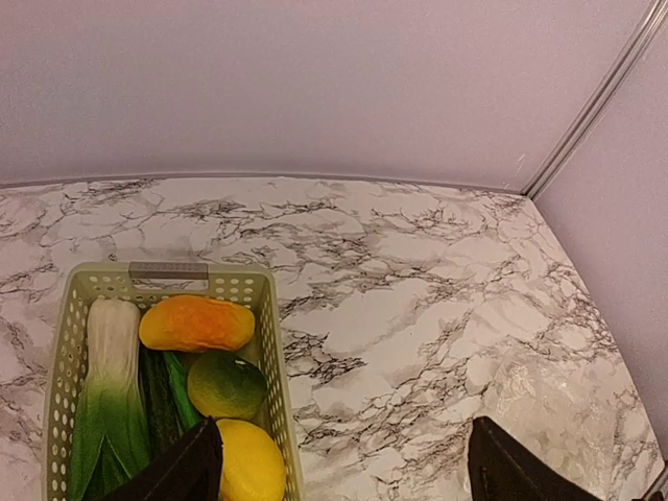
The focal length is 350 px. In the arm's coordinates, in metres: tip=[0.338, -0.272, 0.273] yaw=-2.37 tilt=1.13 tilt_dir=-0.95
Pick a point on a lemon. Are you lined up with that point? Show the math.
Lemon: at (254, 467)
Spot straight below the gripper: (273, 475)
Gap right in the image ≈ -0.016 m
Gap up in the image ≈ 0.005 m
Image right, in the arm's axes = (cos(yaw), sin(yaw)) = (cos(-2.37), sin(-2.37)) = (-0.717, -0.697)
Image up, in the arm's axes = (-sin(yaw), cos(yaw)) = (0.697, -0.717)
Move = gap right × image right + gap up × image up = -0.016 × (-0.717, -0.697) + 0.005 × (0.697, -0.717) = (0.015, 0.008) m
Target = tip + move = (0.338, -0.272) + (0.015, 0.008) = (0.353, -0.264) m
Distance to move = √(0.015² + 0.008²) = 0.017 m
Lined up (within 0.02 m)? 0.017 < 0.02, so yes
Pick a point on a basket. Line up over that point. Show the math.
Basket: at (246, 286)
Spot straight below the gripper: (273, 475)
Gap right in the image ≈ -0.039 m
Gap up in the image ≈ 0.181 m
Image right, in the arm's axes = (cos(yaw), sin(yaw)) = (cos(-2.37), sin(-2.37)) = (-0.717, -0.697)
Image up, in the arm's axes = (-sin(yaw), cos(yaw)) = (0.697, -0.717)
Move = gap right × image right + gap up × image up = -0.039 × (-0.717, -0.697) + 0.181 × (0.697, -0.717) = (0.154, -0.103) m
Target = tip + move = (0.338, -0.272) + (0.154, -0.103) = (0.492, -0.375) m
Distance to move = √(0.154² + (-0.103)²) = 0.185 m
Lined up before the move (within 0.02 m)? 0.185 ≥ 0.02, so no
